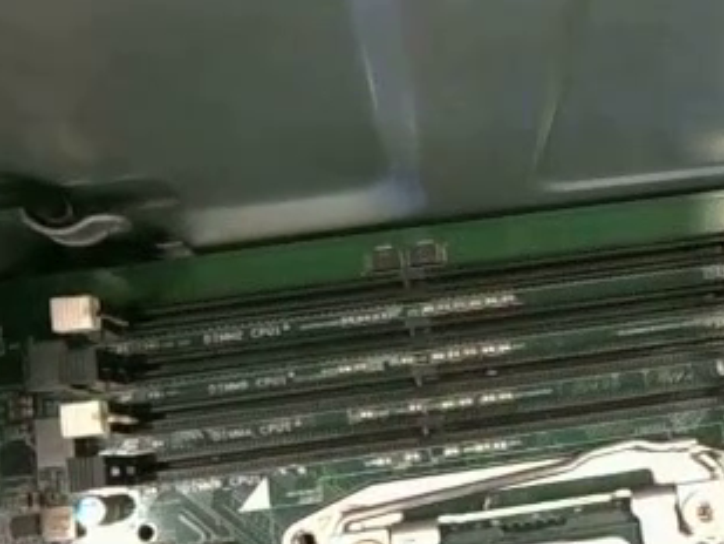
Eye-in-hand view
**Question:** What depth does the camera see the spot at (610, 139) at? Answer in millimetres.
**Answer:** About 167 mm from the camera.

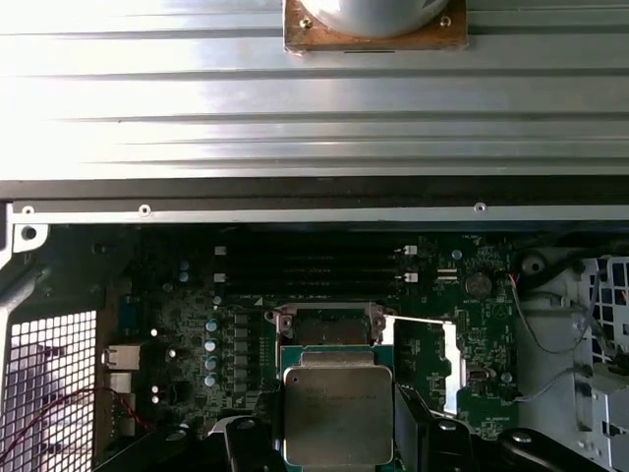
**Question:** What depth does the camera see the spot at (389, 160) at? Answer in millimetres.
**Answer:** About 335 mm from the camera.

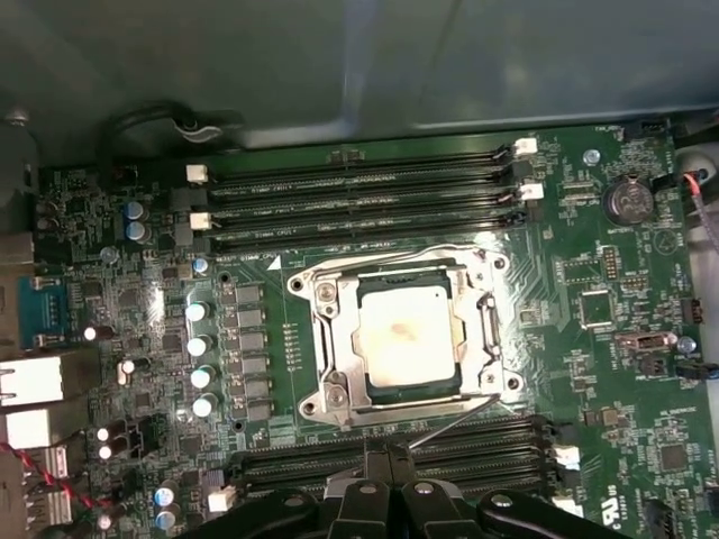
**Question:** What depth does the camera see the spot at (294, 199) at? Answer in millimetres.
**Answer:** About 200 mm from the camera.

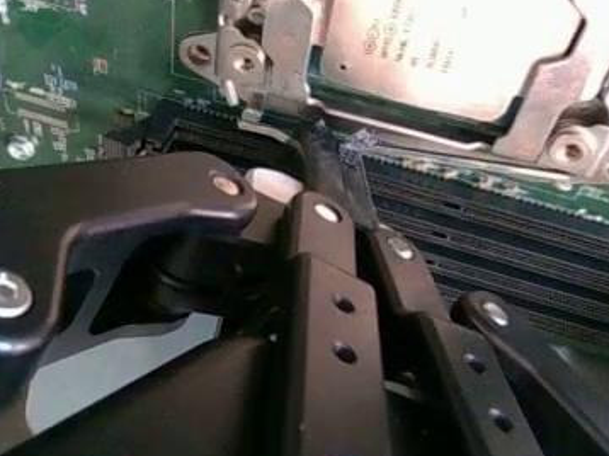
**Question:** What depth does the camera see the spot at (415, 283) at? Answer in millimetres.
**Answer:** About 115 mm from the camera.

